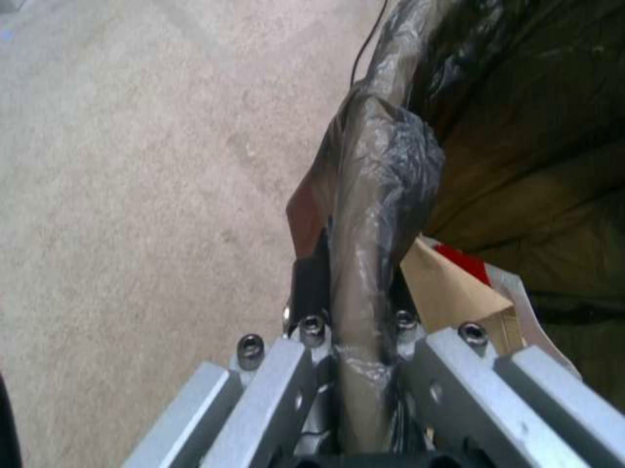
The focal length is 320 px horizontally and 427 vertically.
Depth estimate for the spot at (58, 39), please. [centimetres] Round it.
Its depth is about 92 centimetres.
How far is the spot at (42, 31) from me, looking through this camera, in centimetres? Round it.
It's 95 centimetres away.
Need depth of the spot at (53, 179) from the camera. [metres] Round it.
Around 0.65 metres.
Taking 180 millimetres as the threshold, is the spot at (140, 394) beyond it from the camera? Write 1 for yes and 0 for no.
1
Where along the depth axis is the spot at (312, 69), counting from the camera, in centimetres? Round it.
I'd estimate 74 centimetres.
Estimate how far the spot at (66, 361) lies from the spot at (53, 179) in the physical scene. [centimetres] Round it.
33 centimetres or so.
